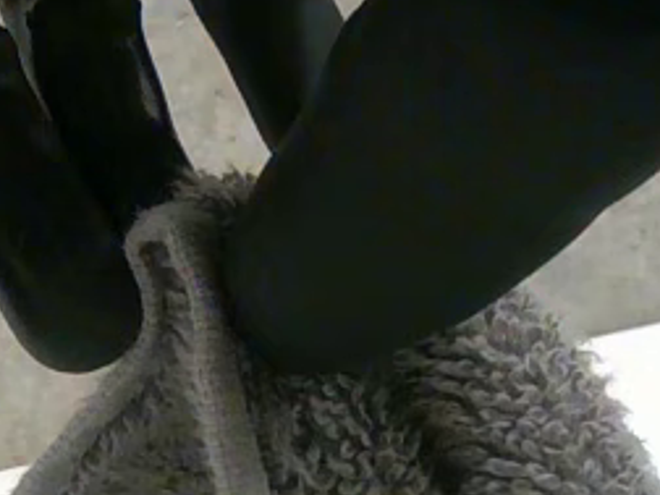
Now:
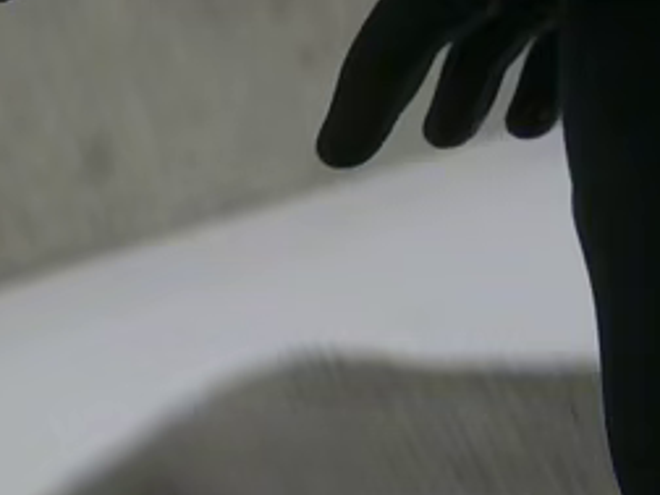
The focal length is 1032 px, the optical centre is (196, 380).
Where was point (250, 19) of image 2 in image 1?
out of view
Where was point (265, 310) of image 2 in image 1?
out of view
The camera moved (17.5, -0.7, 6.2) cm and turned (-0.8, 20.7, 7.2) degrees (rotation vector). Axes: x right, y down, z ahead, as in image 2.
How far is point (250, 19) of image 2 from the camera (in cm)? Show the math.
In image 1: out of view, so can't triangulate
Depth ~ 77.8 cm
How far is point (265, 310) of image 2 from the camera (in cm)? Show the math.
In image 1: out of view, so can't triangulate
Depth ~ 54.1 cm
